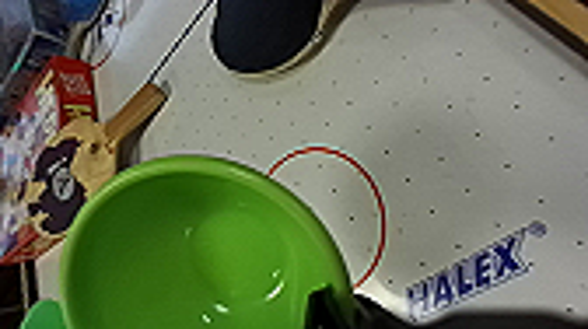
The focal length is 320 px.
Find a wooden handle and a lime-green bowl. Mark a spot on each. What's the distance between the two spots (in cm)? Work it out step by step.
Wooden handle: at (145, 103), depth ≈ 39.6 cm
Lime-green bowl: at (201, 250), depth ≈ 14.9 cm
Gap in the image plane ≈ 18.4 cm
Depth gap = 39.6 - 14.9 = 24.7 cm
Straight-line distance = sqrt(gap in the image plane^2 + depth gap^2) = sqrt(18.4^2 + 24.7^2) = 30.8 cm
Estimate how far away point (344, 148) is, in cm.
25.4
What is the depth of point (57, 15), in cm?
60.0
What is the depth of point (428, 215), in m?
0.212
